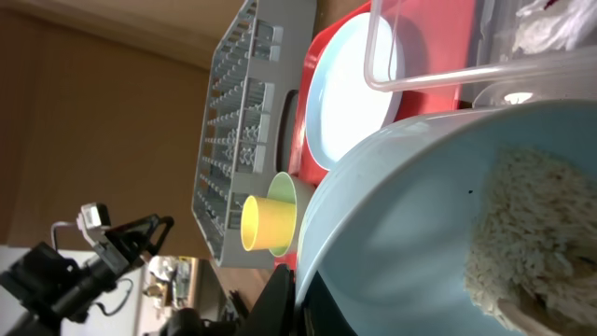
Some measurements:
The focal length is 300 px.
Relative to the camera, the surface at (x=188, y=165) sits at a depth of thirty-nine inches.
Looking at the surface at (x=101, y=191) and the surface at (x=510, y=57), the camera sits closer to the surface at (x=510, y=57).
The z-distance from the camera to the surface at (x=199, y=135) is forty inches.
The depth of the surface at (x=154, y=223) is nineteen inches.
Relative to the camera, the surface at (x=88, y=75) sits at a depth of thirty-five inches.
